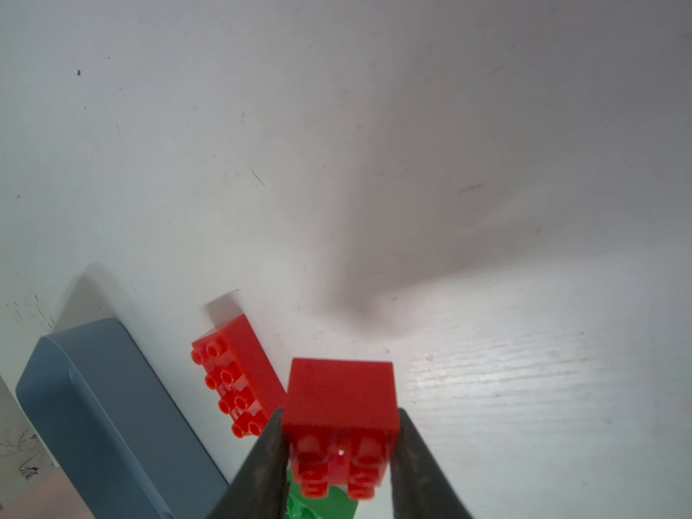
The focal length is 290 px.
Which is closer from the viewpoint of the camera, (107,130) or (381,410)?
(381,410)

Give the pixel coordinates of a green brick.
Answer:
[323,509]

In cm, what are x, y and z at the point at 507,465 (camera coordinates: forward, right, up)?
(13.5, 7.3, -8.7)

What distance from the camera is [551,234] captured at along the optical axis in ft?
0.333

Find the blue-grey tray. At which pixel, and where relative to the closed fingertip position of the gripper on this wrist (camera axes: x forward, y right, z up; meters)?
(106, 405), offset (0.106, -0.169, -0.047)

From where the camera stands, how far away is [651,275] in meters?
0.095

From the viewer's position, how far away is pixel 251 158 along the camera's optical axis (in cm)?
13.8

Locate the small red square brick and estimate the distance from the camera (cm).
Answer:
[341,398], 8.1 cm

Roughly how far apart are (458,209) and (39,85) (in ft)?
0.906

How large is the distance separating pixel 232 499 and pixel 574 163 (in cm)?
12.5

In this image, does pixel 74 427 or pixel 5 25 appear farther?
pixel 74 427

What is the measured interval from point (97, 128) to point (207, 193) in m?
0.094

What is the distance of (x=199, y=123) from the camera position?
5.67 inches

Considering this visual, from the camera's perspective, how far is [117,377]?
214mm

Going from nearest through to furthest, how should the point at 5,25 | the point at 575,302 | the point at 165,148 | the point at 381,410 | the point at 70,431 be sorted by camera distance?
the point at 381,410, the point at 575,302, the point at 165,148, the point at 5,25, the point at 70,431

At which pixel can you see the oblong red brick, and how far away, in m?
(234, 381), 0.162 m

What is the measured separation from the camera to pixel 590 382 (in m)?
0.111

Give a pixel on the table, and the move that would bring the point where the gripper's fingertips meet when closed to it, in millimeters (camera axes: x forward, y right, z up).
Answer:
(501, 179), offset (7, 56, 76)

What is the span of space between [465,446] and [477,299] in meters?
0.073

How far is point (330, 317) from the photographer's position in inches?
5.88

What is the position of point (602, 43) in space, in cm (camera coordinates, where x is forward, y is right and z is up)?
(8.3, 7.1, 5.6)

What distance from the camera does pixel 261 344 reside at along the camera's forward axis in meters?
0.175
